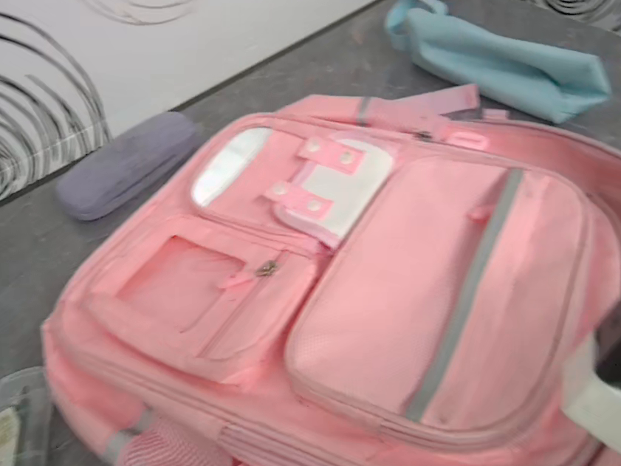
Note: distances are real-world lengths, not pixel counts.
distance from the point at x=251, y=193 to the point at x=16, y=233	283 mm.
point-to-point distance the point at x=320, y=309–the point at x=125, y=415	141 mm.
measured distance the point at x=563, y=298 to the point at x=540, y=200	75 mm.
